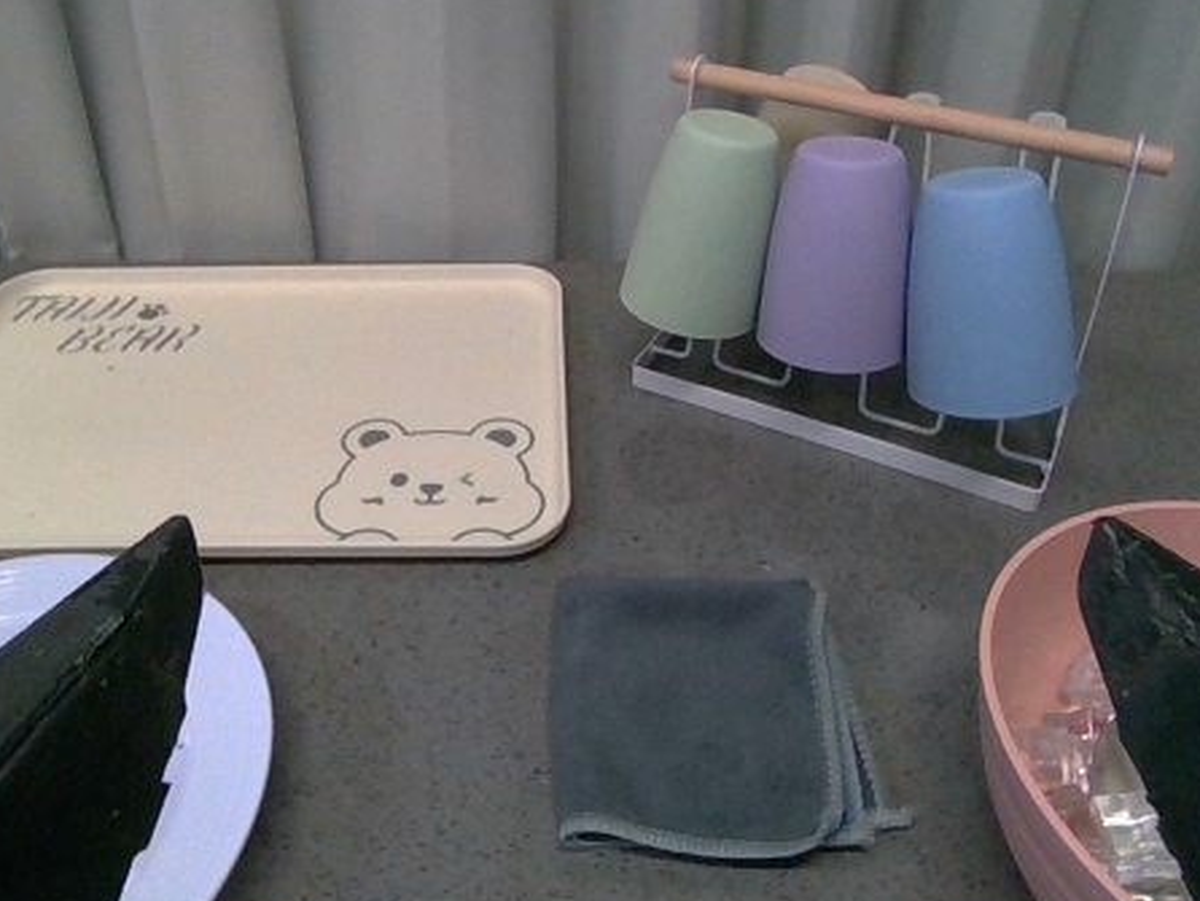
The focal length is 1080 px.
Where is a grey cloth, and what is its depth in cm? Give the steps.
Position in the image: (706, 732)
Edges: (549, 715), (858, 723)
Apparent span = sqrt((858 - 549)**2 + (723 - 715)**2) = 309 px
Real span ~ 12.3 cm
Distance from the camera = focal length * real span / apparent span = 1080 * 12.3 / 309 = 43.0 cm
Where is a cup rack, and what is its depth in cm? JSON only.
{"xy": [862, 418], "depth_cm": 59.8}
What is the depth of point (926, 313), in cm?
52.1
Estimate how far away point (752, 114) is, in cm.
62.5
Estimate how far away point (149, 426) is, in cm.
61.4
